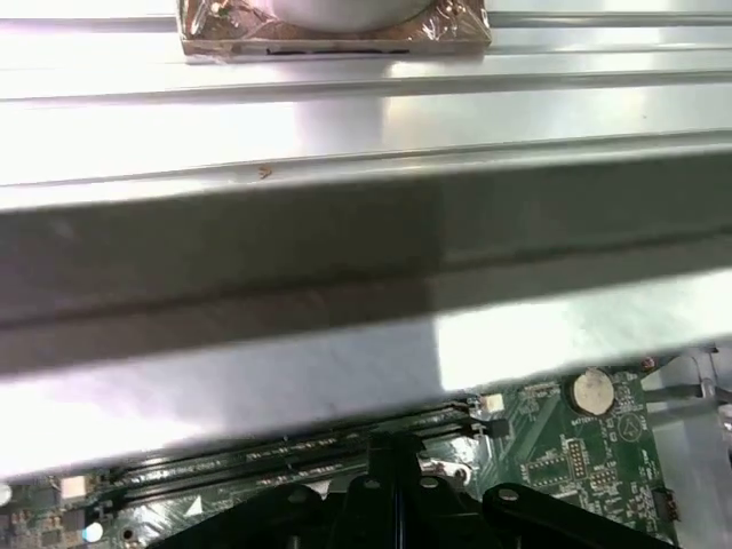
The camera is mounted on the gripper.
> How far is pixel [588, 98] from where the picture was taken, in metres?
It's about 0.259 m away.
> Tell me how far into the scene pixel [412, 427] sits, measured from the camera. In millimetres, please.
184 mm, roughly.
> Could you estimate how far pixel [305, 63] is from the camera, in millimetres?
Pixel [305, 63] sits about 228 mm away.
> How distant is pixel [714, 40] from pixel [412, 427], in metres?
Straight line: 0.314 m.
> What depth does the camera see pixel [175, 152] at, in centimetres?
The depth is 20.9 cm.
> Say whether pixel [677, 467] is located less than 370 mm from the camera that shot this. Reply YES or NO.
YES
